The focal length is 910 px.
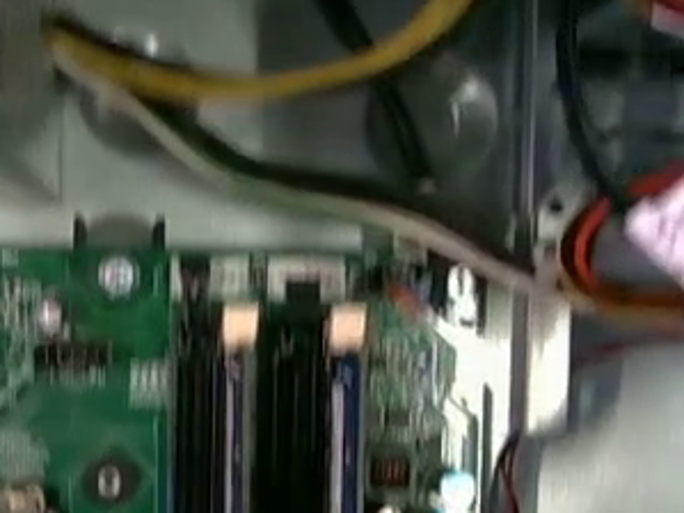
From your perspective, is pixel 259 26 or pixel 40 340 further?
pixel 259 26

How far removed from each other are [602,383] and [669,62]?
0.243 ft

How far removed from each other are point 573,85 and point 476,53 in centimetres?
7.0

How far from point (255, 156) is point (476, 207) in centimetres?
5.1

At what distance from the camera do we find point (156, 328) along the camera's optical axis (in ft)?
0.614

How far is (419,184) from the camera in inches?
8.16

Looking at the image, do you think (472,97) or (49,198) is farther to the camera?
(472,97)

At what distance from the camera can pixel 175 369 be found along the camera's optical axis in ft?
0.608

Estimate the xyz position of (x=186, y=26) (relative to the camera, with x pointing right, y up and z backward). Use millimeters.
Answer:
(-35, 51, -201)

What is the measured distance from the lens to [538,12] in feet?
0.704

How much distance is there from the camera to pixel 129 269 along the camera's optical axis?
186 millimetres

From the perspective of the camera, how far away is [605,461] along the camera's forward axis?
0.224m

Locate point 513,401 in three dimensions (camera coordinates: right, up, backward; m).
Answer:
(0.038, -0.033, -0.212)

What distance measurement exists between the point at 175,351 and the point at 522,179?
0.087m

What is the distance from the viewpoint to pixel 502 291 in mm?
209

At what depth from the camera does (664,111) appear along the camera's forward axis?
0.720 feet

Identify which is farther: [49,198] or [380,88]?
[380,88]

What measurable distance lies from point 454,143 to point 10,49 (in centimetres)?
11.6

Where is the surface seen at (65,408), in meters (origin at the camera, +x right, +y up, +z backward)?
(-0.058, -0.032, -0.182)

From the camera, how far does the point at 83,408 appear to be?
18.3 centimetres

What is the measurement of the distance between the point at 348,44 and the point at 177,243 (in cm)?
5.9
